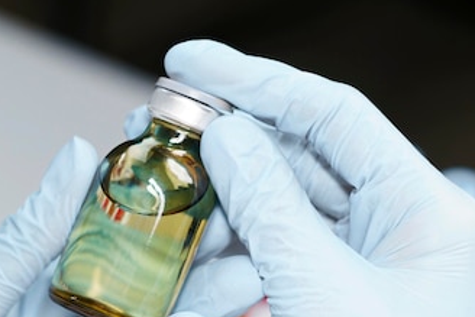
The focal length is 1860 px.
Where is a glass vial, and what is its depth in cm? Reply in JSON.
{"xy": [142, 217], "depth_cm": 47.0}
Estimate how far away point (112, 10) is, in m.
0.80
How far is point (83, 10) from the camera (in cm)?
80.4
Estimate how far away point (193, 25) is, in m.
0.78
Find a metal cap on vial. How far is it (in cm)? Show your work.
Pixel: (186, 104)
Edge pixels: (151, 96), (229, 112)
Size in pixels = √((229 - 151)² + (112 - 96)²) = 80 px
True size ≈ 2.0 cm
Distance = focal length × true size / size in pixels = 1860 × 2.0 / 80 = 46.5 cm
